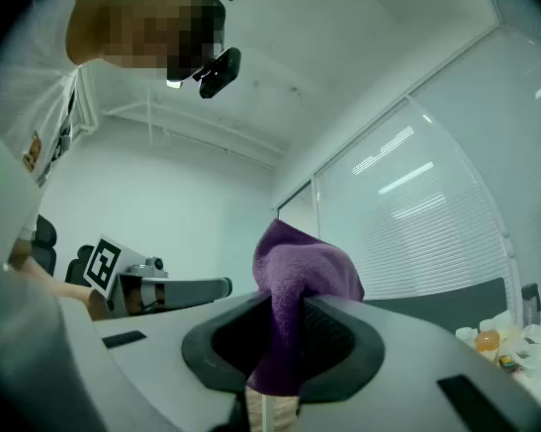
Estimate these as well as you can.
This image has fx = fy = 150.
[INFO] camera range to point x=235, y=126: 2539 mm
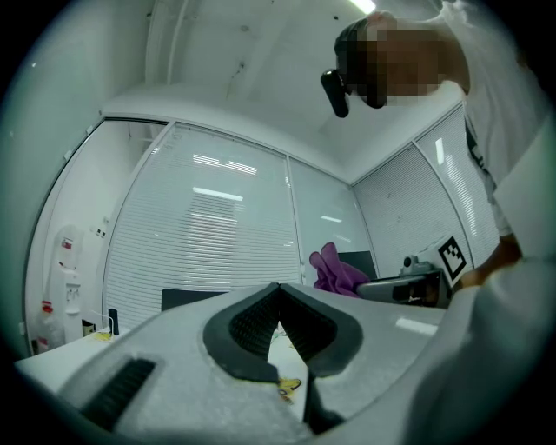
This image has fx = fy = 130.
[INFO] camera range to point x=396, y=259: 1270 mm
